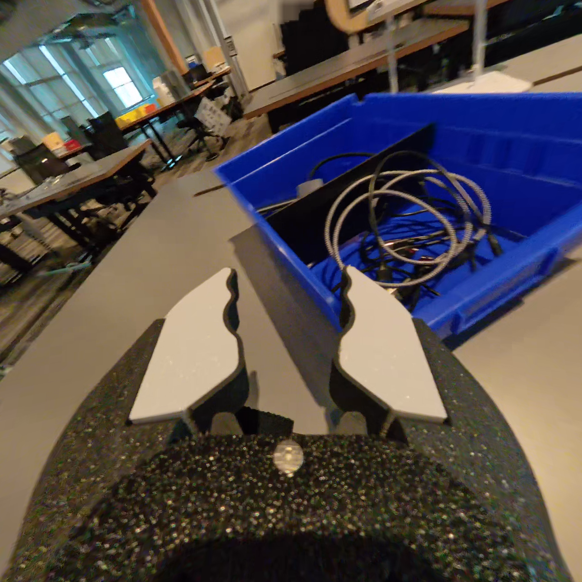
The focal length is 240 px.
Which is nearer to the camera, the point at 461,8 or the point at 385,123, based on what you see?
the point at 385,123

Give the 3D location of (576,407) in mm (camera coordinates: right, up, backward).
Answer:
(161, -66, -137)

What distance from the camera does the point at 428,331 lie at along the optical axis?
0.288 feet

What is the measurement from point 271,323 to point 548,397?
203mm

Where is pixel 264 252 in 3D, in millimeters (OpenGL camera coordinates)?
(-36, 53, -333)

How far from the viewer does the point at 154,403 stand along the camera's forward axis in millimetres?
63

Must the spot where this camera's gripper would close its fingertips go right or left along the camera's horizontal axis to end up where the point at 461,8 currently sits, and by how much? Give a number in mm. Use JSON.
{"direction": "right", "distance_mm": 846}

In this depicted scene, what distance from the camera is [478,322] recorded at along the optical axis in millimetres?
184

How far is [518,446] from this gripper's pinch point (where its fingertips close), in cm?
11.2

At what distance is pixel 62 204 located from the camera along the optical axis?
2.084 metres

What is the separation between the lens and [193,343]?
0.081 m

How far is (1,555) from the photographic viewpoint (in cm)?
18.4

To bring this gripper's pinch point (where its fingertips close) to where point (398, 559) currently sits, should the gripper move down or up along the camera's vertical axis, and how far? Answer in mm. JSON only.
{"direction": "down", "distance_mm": 52}

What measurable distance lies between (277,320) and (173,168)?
491.0cm

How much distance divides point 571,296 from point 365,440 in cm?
22.4

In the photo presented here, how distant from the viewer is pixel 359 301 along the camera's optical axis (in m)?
0.101

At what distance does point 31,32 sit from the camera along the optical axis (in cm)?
469.2

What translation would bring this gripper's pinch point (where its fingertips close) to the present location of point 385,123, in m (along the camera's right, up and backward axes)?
(0.113, 0.191, -0.149)

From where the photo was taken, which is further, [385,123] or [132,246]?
[132,246]

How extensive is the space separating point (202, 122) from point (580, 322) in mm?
4551

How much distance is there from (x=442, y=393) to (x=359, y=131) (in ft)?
1.192

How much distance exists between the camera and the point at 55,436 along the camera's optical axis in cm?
24.1

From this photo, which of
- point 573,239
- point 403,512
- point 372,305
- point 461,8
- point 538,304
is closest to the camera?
point 403,512

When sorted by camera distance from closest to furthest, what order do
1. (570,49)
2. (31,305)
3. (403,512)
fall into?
(403,512) → (570,49) → (31,305)

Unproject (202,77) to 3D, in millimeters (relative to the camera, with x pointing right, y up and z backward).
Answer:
(-1676, 4036, -4614)

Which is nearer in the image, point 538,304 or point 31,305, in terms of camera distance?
point 538,304
